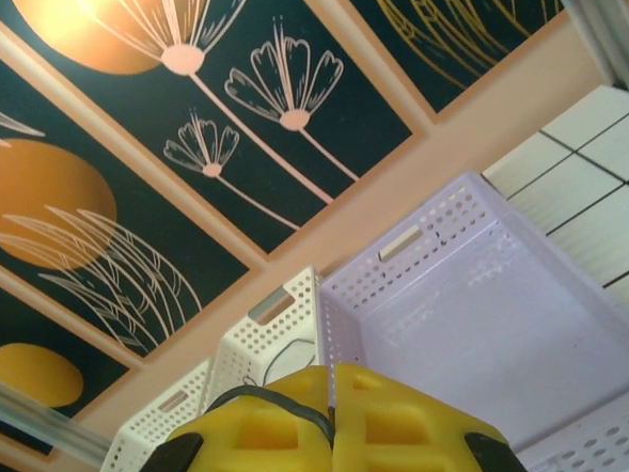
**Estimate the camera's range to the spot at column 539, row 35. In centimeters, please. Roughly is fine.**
56 centimeters

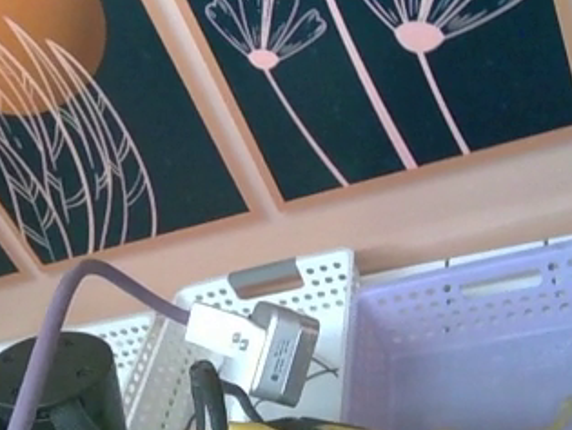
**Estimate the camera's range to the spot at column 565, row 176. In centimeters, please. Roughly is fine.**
74 centimeters

